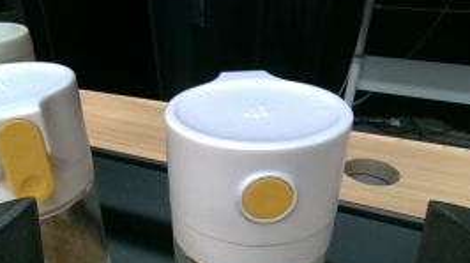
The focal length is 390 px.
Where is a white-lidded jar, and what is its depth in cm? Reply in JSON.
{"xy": [258, 126], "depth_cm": 11.3}
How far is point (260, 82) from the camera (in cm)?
14.4
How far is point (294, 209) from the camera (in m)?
0.112
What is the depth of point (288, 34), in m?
1.863
